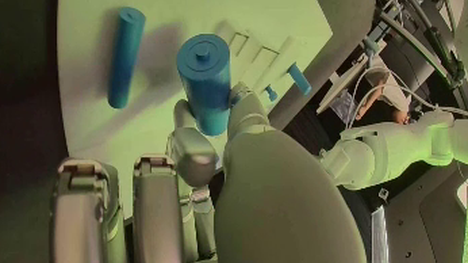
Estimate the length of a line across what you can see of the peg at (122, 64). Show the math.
Actual span ≈ 4.9 cm
Endpoints: (115, 108), (133, 8)
Span in pixels = √((133 − 115)² + (108 − 8)²) = 102 px
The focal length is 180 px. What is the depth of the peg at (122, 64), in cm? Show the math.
Distance = focal length × actual span / span in pixels = 180 × 4.9 / 102 = 8.6 cm
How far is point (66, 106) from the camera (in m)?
0.088
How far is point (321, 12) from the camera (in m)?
0.207
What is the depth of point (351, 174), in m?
0.322
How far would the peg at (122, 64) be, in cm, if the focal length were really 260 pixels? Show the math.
Distance = focal length × actual span / span in pixels = 260 × 4.9 / 102 = 12.5 cm
